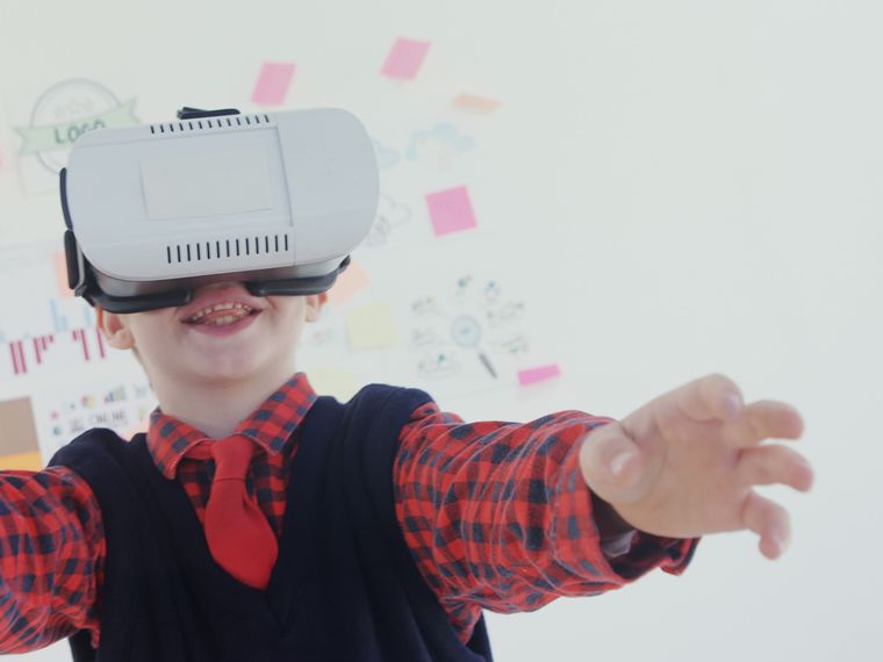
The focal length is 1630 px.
What's the depth to the shirt collar in millimeters? Number only.
Answer: 1070
How far into the scene is the red plaid shirt, counting from the camera in millimeters? Number only.
Answer: 982
From this vantage point, how far off is the virtual reality headset located at (215, 206) in millimeters? Number only.
Answer: 979
Tell me the distance from the camera to the point at (761, 516). [millimeters] Number only.
Answer: 784
